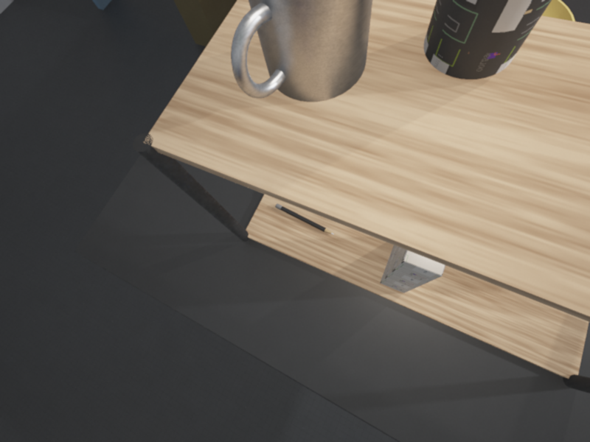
Q1. I'd like the distance from the camera to the spot at pixel (549, 319). I need it in mm. Digits only.
A1. 421

Q2. please estimate depth for the spot at pixel (553, 286)
I need it in mm. Digits only.
A2. 178

Q3. Is the spot at pixel (36, 429) nearer the camera than the pencil seen at (303, 219) is? Yes or no?
A3. No

Q4. How much is the distance from the spot at pixel (26, 297) to the mug seen at (304, 46)? I need it in mm. Digits only.
A4. 1639

Q5. need distance the spot at pixel (552, 313) to the pencil seen at (303, 219)
I need it in mm. Digits only.
A5. 382

